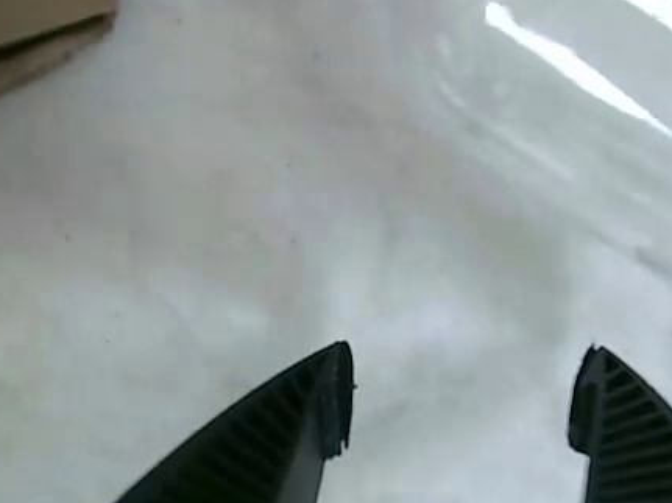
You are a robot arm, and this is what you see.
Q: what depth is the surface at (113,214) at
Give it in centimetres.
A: The estimated depth of the surface at (113,214) from the camera is 13.1 centimeters.
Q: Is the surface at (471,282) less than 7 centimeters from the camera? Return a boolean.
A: false
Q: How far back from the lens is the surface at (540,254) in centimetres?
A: The picture puts the surface at (540,254) at a depth of 12.4 centimeters.
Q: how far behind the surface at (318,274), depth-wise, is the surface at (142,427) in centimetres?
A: The additional distance from the camera to the surface at (142,427), beyond the surface at (318,274), is 2.1 centimeters.
